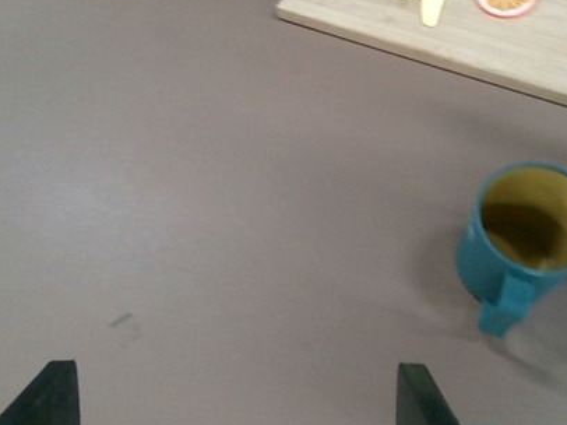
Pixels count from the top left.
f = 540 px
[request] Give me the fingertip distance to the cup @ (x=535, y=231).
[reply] The gap is 34.8 cm.
